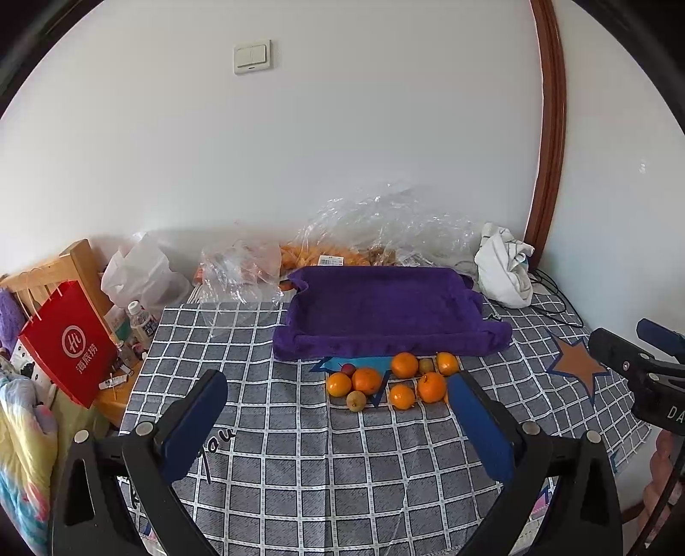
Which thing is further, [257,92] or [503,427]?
[257,92]

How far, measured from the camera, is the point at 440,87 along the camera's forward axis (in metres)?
0.445

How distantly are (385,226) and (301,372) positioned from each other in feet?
1.301

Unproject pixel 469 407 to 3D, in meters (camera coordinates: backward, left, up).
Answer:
(-0.088, -0.052, -0.043)

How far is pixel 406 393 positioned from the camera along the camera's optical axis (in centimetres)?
32.0

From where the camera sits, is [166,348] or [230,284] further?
[230,284]

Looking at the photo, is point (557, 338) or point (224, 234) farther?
point (224, 234)

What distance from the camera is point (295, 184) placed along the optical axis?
22.76 inches

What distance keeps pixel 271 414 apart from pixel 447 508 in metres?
0.253

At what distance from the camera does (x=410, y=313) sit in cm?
47.5

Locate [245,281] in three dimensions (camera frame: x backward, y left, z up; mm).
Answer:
(-500, 184, 30)

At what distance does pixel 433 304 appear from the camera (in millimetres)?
494

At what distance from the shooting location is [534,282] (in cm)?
56.7

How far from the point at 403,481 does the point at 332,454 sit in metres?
0.091

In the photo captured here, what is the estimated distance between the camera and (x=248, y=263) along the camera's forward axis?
0.515 meters

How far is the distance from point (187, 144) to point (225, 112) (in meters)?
0.127

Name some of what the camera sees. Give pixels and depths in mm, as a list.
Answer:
- small plastic bottle [141,321]: 456 mm

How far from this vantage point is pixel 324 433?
0.294m
